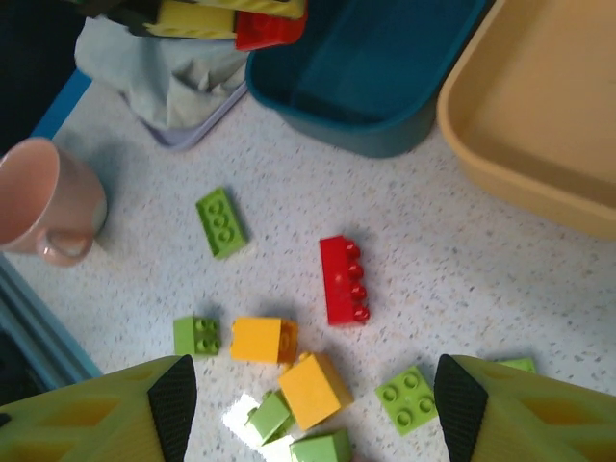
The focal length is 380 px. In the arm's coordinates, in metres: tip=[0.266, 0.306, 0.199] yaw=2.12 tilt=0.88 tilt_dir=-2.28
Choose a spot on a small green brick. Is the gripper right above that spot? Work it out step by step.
Small green brick: pixel (407, 398)
Where the gripper would land: (406, 377)
Offset right in the image: about -0.001 m
Offset up in the image: about -0.013 m
Image right, in the arm's axes = (cos(yaw), sin(yaw)) = (cos(2.12), sin(2.12)) = (-0.522, 0.853)
Image up, in the arm's axes = (-sin(yaw), cos(yaw)) = (-0.853, -0.522)
Move = offset right * image right + offset up * image up = -0.001 * (-0.522, 0.853) + (-0.013) * (-0.853, -0.522) = (0.012, 0.006) m
Target = tip + move = (0.266, 0.306) + (0.012, 0.006) = (0.278, 0.312) m
Length of the move = sqrt(0.012^2 + 0.006^2) = 0.013 m
Lined up (within 0.02 m)? 0.013 < 0.02, so yes
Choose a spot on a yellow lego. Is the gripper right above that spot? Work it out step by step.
Yellow lego: pixel (315, 392)
Where the gripper would land: (406, 377)
Offset right in the image: about -0.058 m
Offset up in the image: about -0.008 m
Image right, in the arm's axes = (cos(yaw), sin(yaw)) = (cos(2.12), sin(2.12)) = (-0.522, 0.853)
Image up, in the arm's axes = (-sin(yaw), cos(yaw)) = (-0.853, -0.522)
Move = offset right * image right + offset up * image up = -0.058 * (-0.522, 0.853) + (-0.008) * (-0.853, -0.522) = (0.037, -0.045) m
Target = tip + move = (0.266, 0.306) + (0.037, -0.045) = (0.303, 0.261) m
Length of the move = sqrt(0.037^2 + (-0.045)^2) = 0.058 m
Lined up (within 0.02 m)? 0.058 >= 0.02, so no
